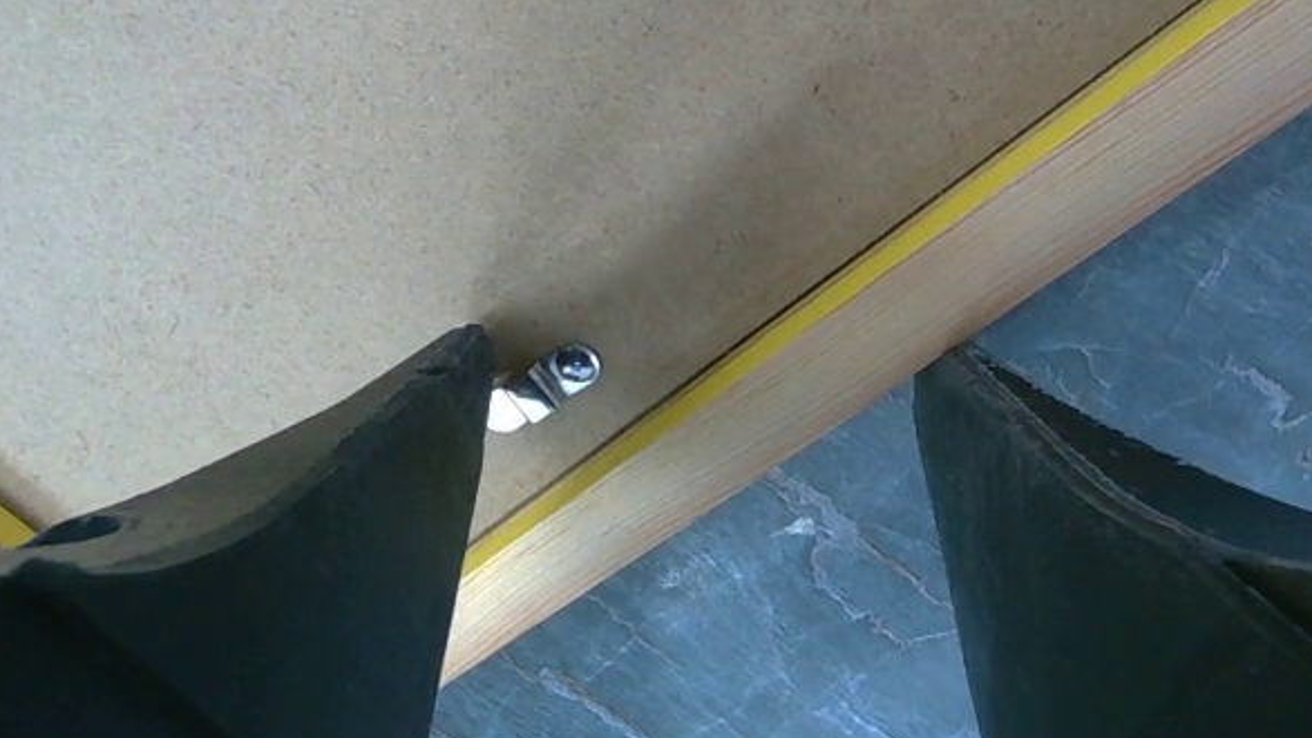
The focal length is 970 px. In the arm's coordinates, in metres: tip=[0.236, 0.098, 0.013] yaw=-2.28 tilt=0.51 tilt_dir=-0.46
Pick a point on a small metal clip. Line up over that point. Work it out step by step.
Small metal clip: pixel (533, 392)
Spot straight below the gripper: (700, 344)
Error right in the picture: about -0.026 m
Error up in the picture: about -0.008 m
Picture right, in the arm's axes = (cos(yaw), sin(yaw)) = (cos(-2.28), sin(-2.28)) = (-0.651, -0.759)
Picture up, in the arm's axes = (-sin(yaw), cos(yaw)) = (0.759, -0.651)
Move = error right * picture right + error up * picture up = -0.026 * (-0.651, -0.759) + (-0.008) * (0.759, -0.651) = (0.011, 0.025) m
New position = tip + move = (0.236, 0.098) + (0.011, 0.025) = (0.247, 0.123) m
Distance to move = sqrt(0.011^2 + 0.025^2) = 0.027 m
Already lined up (within 0.02 m)? 0.027 >= 0.02, so no
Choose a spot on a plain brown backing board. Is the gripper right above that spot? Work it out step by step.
Plain brown backing board: pixel (340, 27)
Spot straight below the gripper: (700, 344)
Error right in the picture: about -0.049 m
Error up in the picture: about 0.048 m
Picture right, in the arm's axes = (cos(yaw), sin(yaw)) = (cos(-2.28), sin(-2.28)) = (-0.651, -0.759)
Picture up, in the arm's axes = (-sin(yaw), cos(yaw)) = (0.759, -0.651)
Move = error right * picture right + error up * picture up = -0.049 * (-0.651, -0.759) + 0.048 * (0.759, -0.651) = (0.068, 0.006) m
New position = tip + move = (0.236, 0.098) + (0.068, 0.006) = (0.304, 0.104) m
Distance to move = sqrt(0.068^2 + 0.006^2) = 0.068 m
Lined up (within 0.02 m)? 0.068 >= 0.02, so no
